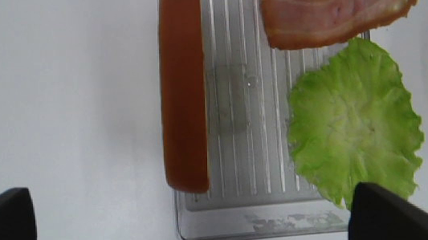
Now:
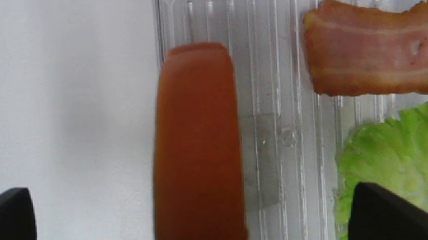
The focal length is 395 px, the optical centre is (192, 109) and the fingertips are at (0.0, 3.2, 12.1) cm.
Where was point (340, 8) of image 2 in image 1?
out of view
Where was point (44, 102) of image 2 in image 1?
[80, 54]
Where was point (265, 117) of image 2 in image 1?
[235, 66]
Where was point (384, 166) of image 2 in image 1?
[320, 99]
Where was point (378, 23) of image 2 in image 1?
out of view
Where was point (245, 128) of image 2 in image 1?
[221, 74]
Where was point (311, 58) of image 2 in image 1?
[266, 22]
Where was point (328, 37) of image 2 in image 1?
[277, 7]
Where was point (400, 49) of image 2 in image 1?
[327, 14]
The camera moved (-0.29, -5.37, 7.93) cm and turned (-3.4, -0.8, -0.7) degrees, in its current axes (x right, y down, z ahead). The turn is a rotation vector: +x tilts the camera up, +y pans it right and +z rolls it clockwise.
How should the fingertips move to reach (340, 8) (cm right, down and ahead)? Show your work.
Match in image 1: out of view, so can't triangulate
Estimated depth ~ 20.6 cm
Right of the camera = (x - centre x) * depth / focal length = (340 - 192) * 20.6 / 395 = 7.7 cm
Down from the camera = (y - centre y) * depth / focal length = (8 - 109) * 20.6 / 395 = -5.3 cm
Offset = (right, down, depth) - fingertips = (7.7, -5.3, 20.6) - (0.0, 3.2, 12.1) = (7.7, -8.5, 8.5) cm
Is that point where the fingertips would close? no
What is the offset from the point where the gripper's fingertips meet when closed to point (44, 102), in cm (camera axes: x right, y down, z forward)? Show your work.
Match in image 1: (80, 54)
Lens distortion: small
With the camera's turn undone = (80, 54) rotated by (3.4, 0.8, 0.7) degrees = (86, 29)
Shift in y = 29 - 102 = -73 px
Pixels from centre = 29 - 109 = -80 px
Depth = (focal length * move down - pixels from centre * move ahead) / shift = (395 * (-5.37) - (-80) * 7.93) / (-73) = (-2121.15 - (-634.4)) / (-73) = -1486.75 / (-73) = 20.4 cm
Right of the camera = (x - centre x) * depth / focal length = (44 - 192) * 20.4 / 395 = -7.6 cm
Down from the camera = (y - centre y) * depth / focal length = (102 - 109) * 20.4 / 395 = -0.4 cm
Offset = (right, down, depth) - fingertips = (-7.6, -0.4, 20.4) - (0.0, 3.2, 12.1) = (-7.6, -3.6, 8.3) cm
Is that point where the fingertips would close? no
